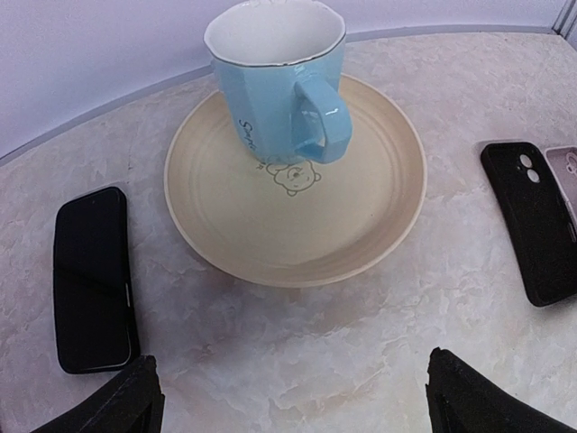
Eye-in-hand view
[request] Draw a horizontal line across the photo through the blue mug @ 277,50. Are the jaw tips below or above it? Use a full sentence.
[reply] In the photo, the jaw tips are below the blue mug @ 277,50.
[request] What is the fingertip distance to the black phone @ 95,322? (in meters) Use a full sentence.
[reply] The black phone @ 95,322 sits 0.180 m from the gripper's fingertips.
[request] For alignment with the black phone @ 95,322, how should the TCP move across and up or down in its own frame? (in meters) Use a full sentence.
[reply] The alignment correction needed for the black phone @ 95,322 in the end effector's frame is 0.145 m to the left and 0.070 m down.
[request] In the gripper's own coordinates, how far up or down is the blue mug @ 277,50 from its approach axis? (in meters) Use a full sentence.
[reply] For the arm to point straight at the blue mug @ 277,50, its up/down shift in the gripper frame is 0.102 m up.
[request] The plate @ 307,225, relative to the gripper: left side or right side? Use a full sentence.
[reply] To grasp the plate @ 307,225, the jaws have to slide right.
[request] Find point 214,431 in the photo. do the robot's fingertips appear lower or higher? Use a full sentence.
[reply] The robot's fingertips are higher in the photo.
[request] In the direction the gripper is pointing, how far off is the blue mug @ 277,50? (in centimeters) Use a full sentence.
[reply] To be level with the blue mug @ 277,50, the gripper must still advance 16.2 cm.
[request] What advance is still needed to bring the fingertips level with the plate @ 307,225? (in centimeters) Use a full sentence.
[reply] Depth-wise, along the approach, the plate @ 307,225 lies in front of the fingers by 14.3 cm.
